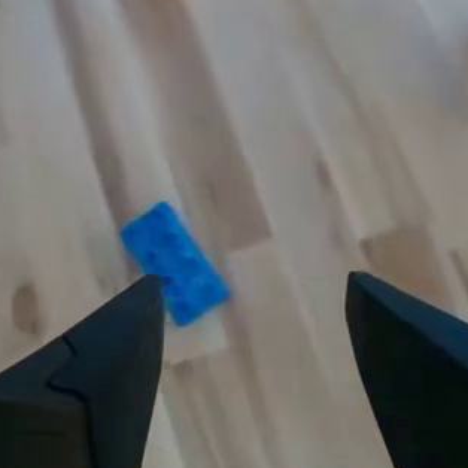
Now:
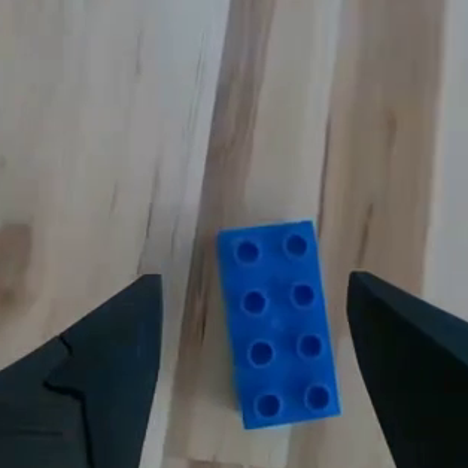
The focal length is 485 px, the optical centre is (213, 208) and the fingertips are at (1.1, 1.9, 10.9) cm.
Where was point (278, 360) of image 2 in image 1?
[178, 281]
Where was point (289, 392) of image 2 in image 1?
[193, 294]
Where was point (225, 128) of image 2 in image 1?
[108, 175]
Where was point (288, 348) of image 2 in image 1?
[182, 272]
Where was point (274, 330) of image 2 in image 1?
[171, 267]
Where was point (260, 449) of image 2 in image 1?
[205, 339]
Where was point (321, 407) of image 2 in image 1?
[215, 293]
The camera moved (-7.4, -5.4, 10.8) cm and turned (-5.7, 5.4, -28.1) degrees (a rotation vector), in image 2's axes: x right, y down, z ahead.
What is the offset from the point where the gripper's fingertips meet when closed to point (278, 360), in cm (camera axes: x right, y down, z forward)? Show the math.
Same point in image 1: (178, 281)
Lens distortion: small
With the camera's turn undone = (178, 281) rotated by (5.7, -5.4, 28.1) degrees = (115, 199)
Shift in x = 115 − 278 = -163 px
Pixels from centre = 115 − 213 = -98 px
Depth = (focal length × move right − pixels from centre × move ahead) / shift = (485 × (-7.4) − (-98) × 10.8) / (-163) = (-3589 − (-1058.4)) / (-163) = -2530.6 / (-163) = 15.5 cm
Right of the camera = (x − centre x) × depth / focal length = (278 − 213) × 15.5 / 485 = 2.1 cm
Down from the camera = (y − centre y) × depth / focal length = (360 − 208) × 15.5 / 485 = 4.9 cm
From the fingertips = (right, down, depth) − fingertips = (2.1, 4.9, 15.5) − (1.1, 1.9, 10.9) = (1.0, 3.0, 4.6) cm
Between the fingers? no
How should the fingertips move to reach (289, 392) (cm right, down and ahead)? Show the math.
Same point in image 1: (193, 294)
Lens distortion: small
With the camera's turn undone = (193, 294) rotated by (5.7, -5.4, 28.1) degrees = (122, 217)
Shift in y = 217 − 392 = -175 px
Pixels from centre = 217 − 208 = 9 px
Depth = (focal length × move down − pixels from centre × move ahead) / shift = (485 × (-5.4) − 9 × 10.8) / (-175) = (-2619 − 97.2) / (-175) = -2716.2 / (-175) = 15.5 cm
Right of the camera = (x − centre x) × depth / focal length = (289 − 213) × 15.5 / 485 = 2.4 cm
Down from the camera = (y − centre y) × depth / focal length = (392 − 208) × 15.5 / 485 = 5.9 cm
From the fingertips = (right, down, depth) − fingertips = (2.4, 5.9, 15.5) − (1.1, 1.9, 10.9) = (1.3, 4.0, 4.6) cm
Between the fingers? no
